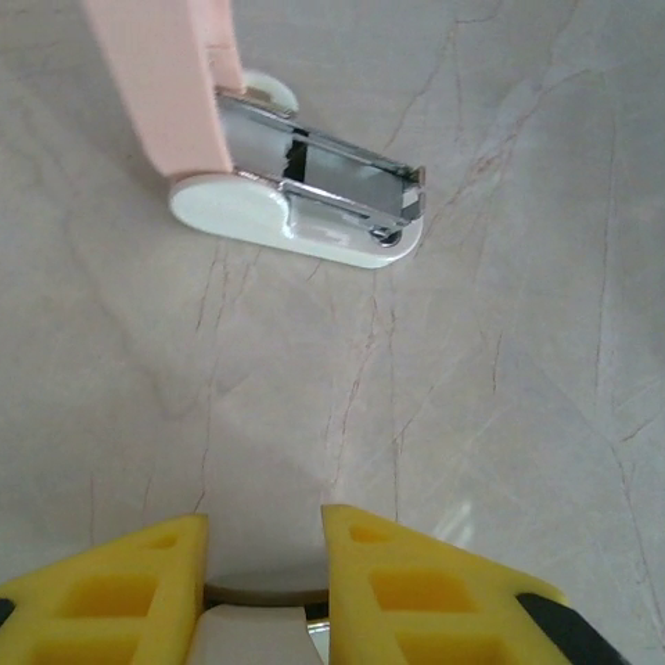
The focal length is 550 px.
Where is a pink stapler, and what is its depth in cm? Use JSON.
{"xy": [256, 176], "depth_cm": 10.9}
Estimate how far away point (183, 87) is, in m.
0.082
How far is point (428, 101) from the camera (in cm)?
16.1
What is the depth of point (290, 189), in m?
0.117
